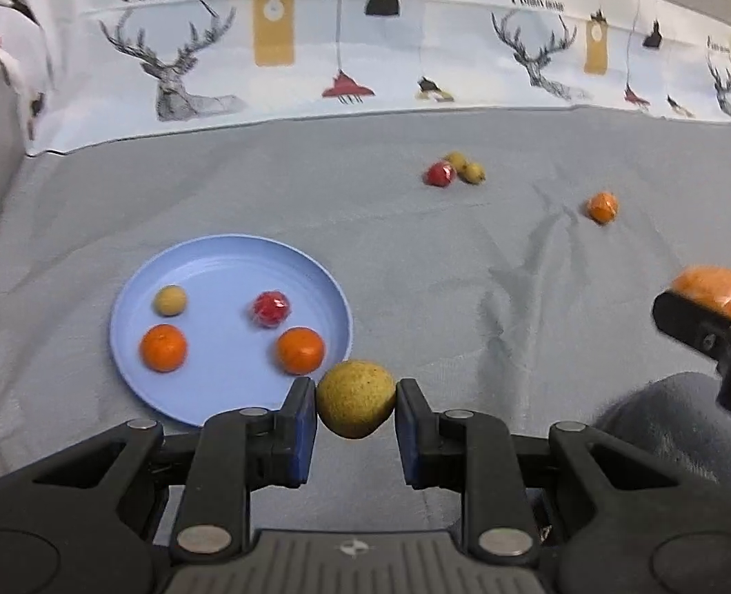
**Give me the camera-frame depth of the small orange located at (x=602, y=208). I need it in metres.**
Approx. 0.59 metres.

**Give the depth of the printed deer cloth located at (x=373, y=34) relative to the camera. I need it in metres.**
Approx. 0.71 metres.

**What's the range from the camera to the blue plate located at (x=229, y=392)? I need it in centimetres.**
Approx. 38 centimetres.

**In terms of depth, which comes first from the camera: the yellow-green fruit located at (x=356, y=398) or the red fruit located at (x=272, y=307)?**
The yellow-green fruit.

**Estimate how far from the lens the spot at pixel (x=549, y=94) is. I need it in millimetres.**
Approx. 801 millimetres.

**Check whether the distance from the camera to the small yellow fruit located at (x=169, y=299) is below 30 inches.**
Yes.

